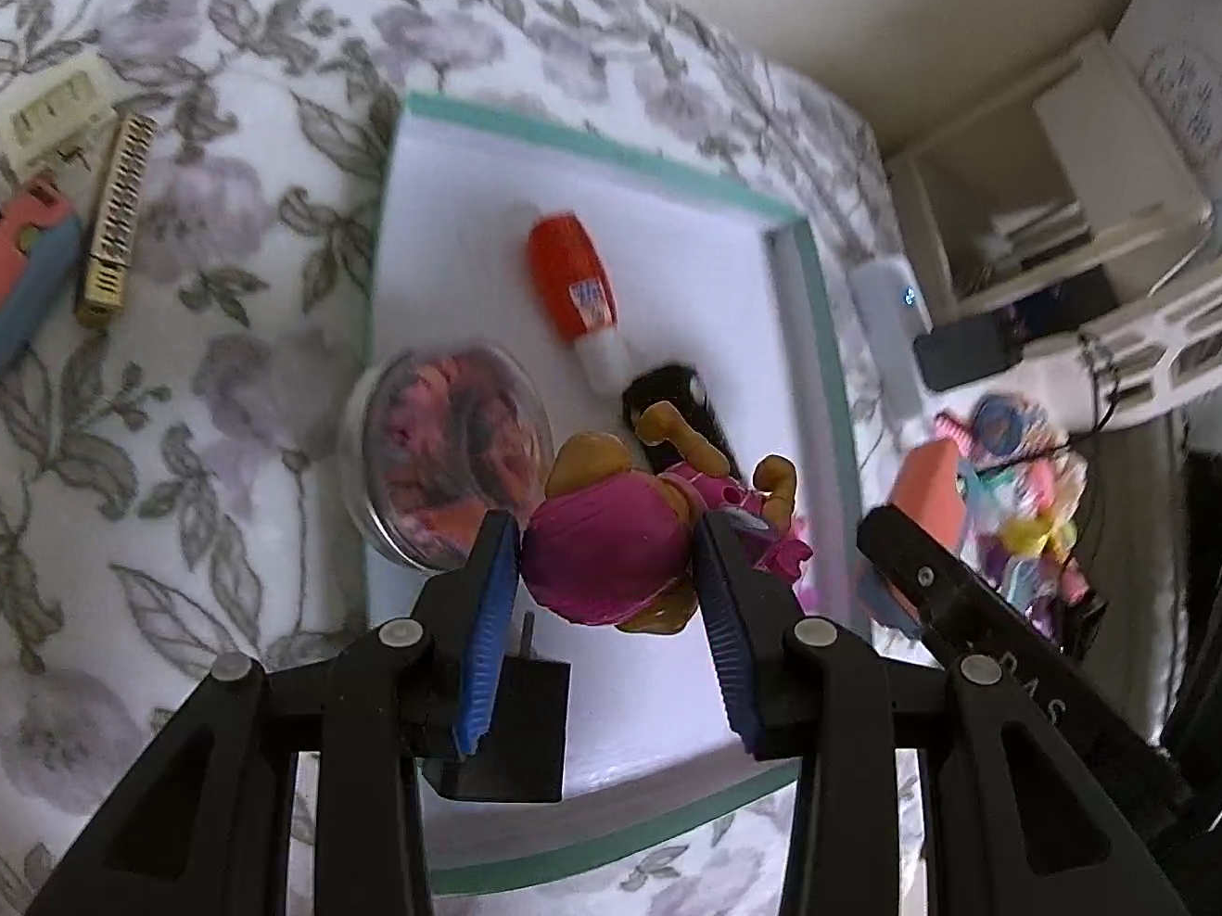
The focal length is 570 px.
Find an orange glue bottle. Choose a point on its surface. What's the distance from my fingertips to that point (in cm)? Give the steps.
Where the fingertips would meet: pixel (599, 531), depth ~ 13.1 cm
Orange glue bottle: pixel (568, 277), depth ~ 22.3 cm
Ahead = object depth - fingertip depth = 22.3 - 13.1 = 9.2 cm
Right of the fingertips ~ -1.2 cm
Down from the fingertips ~ -7.6 cm
Straight-line distance = sqrt(ahead**2 + right**2 + down**2) = sqrt(9.2**2 + (-1.2)**2 + (-7.6)**2) = 12.0 cm
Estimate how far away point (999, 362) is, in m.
0.288
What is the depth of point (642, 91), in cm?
31.2
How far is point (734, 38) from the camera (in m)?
0.400
